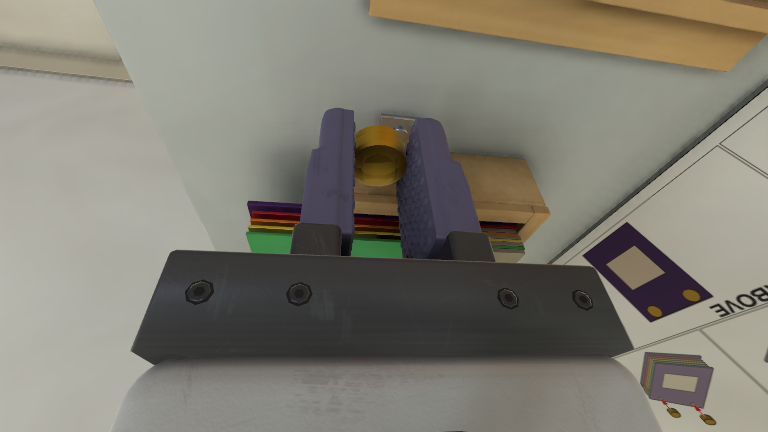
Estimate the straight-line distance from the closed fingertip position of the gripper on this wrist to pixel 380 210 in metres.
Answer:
0.048

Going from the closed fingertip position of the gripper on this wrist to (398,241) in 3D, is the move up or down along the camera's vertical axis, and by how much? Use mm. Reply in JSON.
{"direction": "down", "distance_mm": 39}

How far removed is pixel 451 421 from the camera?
0.173ft

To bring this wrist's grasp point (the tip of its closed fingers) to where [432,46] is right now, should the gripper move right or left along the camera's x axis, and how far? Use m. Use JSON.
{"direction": "right", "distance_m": 0.025}

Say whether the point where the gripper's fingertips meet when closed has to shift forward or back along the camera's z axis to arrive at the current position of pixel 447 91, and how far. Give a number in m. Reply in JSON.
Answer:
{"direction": "forward", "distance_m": 0.040}

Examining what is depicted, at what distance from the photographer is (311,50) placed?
0.487ft

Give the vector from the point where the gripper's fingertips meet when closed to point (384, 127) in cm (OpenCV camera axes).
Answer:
(0.3, -0.8, -0.8)

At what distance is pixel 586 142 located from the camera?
0.661 ft

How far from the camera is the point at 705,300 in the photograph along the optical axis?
0.736ft

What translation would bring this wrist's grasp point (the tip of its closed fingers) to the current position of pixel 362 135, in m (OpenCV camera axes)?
(-0.005, -0.005, -0.009)

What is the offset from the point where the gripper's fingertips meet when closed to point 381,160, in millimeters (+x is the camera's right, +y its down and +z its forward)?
(2, 5, -11)

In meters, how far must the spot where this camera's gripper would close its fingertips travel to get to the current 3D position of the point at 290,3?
0.072

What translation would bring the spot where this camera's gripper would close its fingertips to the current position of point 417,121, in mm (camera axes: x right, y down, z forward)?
(14, -8, -15)

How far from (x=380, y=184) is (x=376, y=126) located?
0.023m

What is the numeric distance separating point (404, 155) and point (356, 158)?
0.058ft

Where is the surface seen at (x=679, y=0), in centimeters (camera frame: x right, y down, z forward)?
(11.3, -8.3, 12.4)

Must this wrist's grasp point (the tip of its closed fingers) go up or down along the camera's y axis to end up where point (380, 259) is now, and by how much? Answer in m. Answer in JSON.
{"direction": "down", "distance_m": 0.035}

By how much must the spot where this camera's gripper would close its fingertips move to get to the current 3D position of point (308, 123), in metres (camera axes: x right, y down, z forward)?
(-0.040, -0.026, 0.051)

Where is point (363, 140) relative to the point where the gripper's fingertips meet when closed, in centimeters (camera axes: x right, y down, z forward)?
(-0.5, -0.2, -1.1)

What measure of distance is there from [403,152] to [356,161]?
18 millimetres
